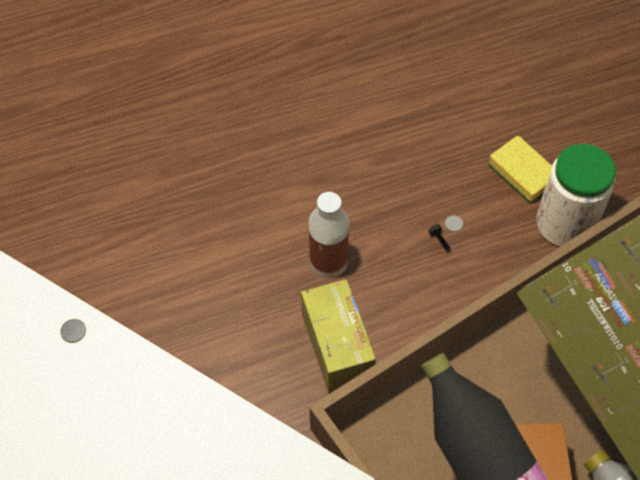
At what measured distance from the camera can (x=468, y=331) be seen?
4.845 feet

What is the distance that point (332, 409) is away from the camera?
4.548 ft

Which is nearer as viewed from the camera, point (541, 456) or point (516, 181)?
point (541, 456)

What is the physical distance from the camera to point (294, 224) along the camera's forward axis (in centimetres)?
158.5

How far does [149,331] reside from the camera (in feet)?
4.928

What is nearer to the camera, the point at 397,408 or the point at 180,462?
the point at 180,462

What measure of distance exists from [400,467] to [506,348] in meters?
0.219

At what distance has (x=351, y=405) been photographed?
1419mm

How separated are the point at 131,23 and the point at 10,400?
938 mm

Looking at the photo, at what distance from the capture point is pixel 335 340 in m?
1.418

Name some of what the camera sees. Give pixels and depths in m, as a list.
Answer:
- bottle (328, 237): 1.448 m
- jar (575, 192): 1.449 m

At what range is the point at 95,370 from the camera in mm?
980

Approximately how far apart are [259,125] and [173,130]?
0.420ft

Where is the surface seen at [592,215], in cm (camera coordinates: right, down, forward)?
(36.2, -3.3, 149.0)

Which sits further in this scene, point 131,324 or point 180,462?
point 131,324

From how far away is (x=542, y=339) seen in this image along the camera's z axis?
58.72 inches

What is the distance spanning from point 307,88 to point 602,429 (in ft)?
2.185

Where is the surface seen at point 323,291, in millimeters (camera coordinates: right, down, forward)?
(5, 67, 1453)
